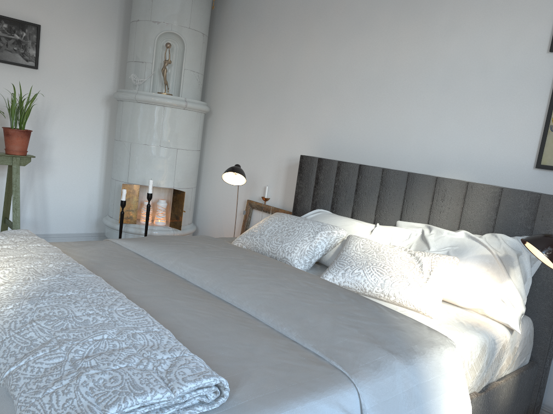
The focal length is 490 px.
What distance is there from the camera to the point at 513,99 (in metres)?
2.37

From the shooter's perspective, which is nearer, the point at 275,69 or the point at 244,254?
the point at 244,254

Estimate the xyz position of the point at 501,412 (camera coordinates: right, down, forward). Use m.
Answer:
(0.89, 0.82, 1.92)

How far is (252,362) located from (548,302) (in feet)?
4.90

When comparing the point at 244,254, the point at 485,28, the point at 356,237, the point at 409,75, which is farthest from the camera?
the point at 409,75

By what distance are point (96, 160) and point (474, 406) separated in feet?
11.7

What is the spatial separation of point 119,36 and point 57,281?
3.26 meters

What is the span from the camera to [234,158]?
4020 millimetres

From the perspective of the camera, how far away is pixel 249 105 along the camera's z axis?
12.7 feet

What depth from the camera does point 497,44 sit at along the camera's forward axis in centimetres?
243

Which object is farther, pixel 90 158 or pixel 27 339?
pixel 90 158

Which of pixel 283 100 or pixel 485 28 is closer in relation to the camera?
pixel 485 28

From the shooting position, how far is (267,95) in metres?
3.72

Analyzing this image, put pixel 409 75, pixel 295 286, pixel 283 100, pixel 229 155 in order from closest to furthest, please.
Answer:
1. pixel 295 286
2. pixel 409 75
3. pixel 283 100
4. pixel 229 155

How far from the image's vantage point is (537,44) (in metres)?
2.30

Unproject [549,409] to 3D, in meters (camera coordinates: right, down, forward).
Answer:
(1.26, 0.93, 2.21)

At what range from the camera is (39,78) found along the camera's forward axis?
3804mm

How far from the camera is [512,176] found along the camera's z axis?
2.37 metres

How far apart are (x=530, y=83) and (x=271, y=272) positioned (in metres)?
1.55

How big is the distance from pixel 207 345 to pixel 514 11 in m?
2.17

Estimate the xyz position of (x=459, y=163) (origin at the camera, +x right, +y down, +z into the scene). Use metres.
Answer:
(0.97, -0.23, 2.57)

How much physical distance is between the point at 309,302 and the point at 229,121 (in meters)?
2.71

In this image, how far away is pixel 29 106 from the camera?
334 centimetres
